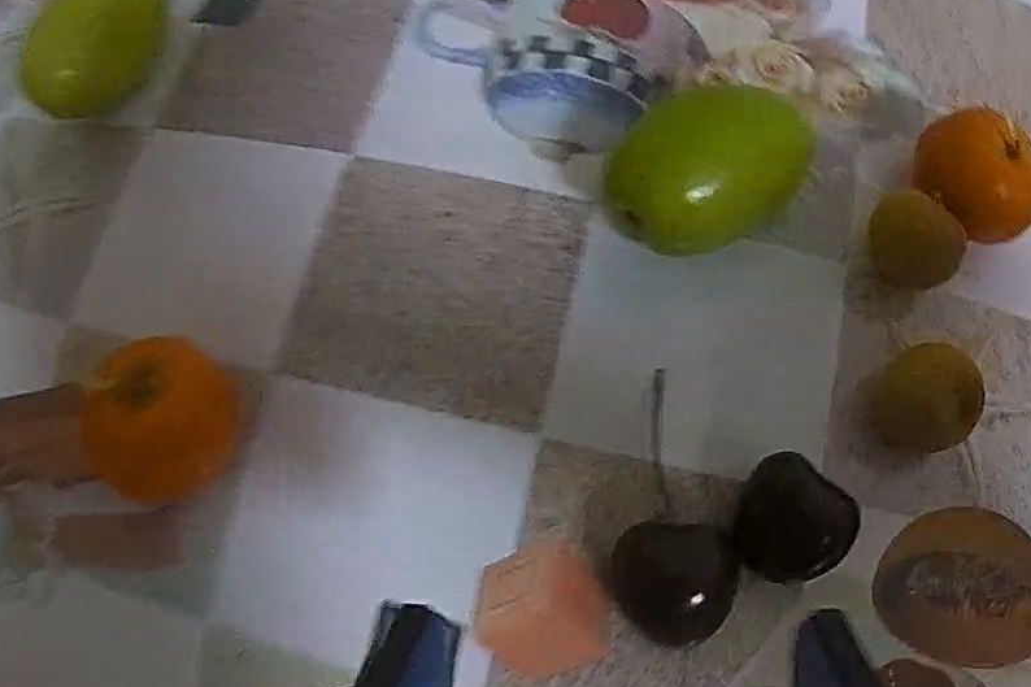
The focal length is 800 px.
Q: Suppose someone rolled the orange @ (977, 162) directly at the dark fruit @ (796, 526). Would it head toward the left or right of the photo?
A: left
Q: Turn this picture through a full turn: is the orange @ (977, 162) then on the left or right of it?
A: right
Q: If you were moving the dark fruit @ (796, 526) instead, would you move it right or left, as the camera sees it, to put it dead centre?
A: left
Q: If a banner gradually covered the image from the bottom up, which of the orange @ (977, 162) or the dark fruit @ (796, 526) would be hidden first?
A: the dark fruit
